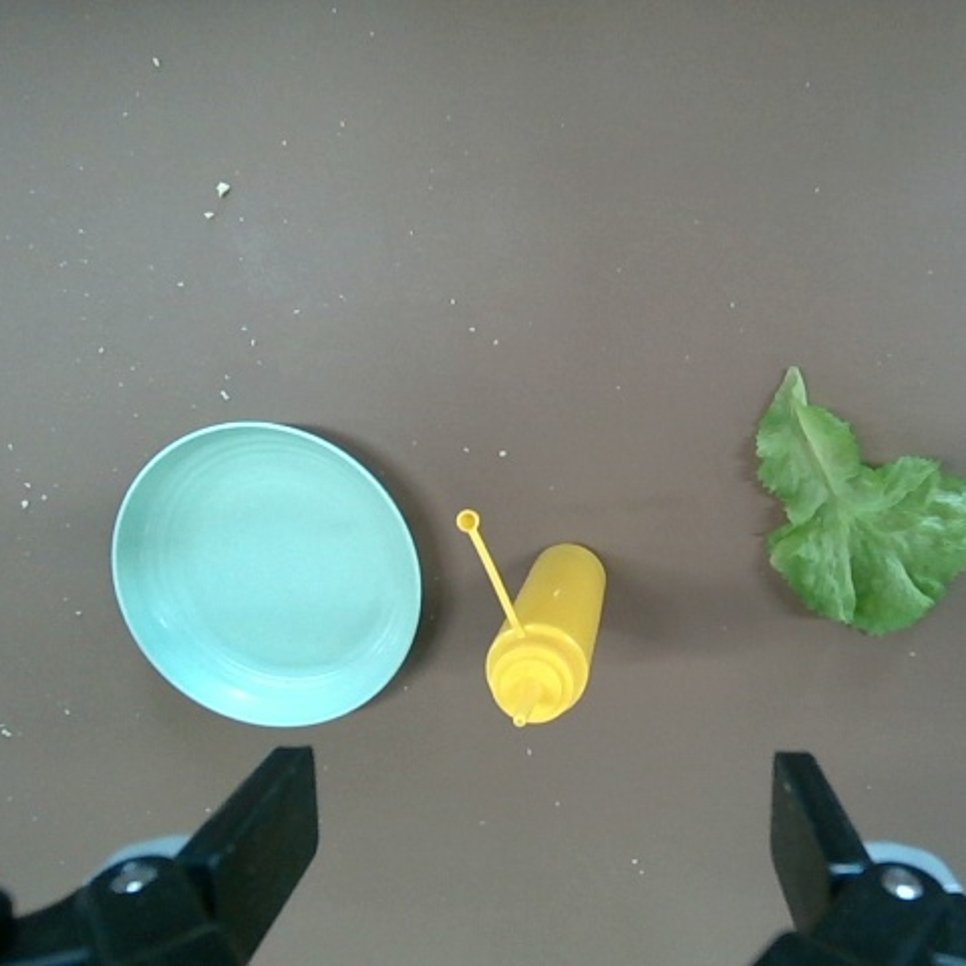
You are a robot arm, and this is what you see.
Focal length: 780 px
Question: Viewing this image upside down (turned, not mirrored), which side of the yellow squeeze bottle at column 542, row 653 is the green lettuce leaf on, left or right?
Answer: Left.

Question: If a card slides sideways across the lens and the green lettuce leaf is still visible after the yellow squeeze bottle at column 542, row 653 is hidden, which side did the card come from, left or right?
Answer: Left.

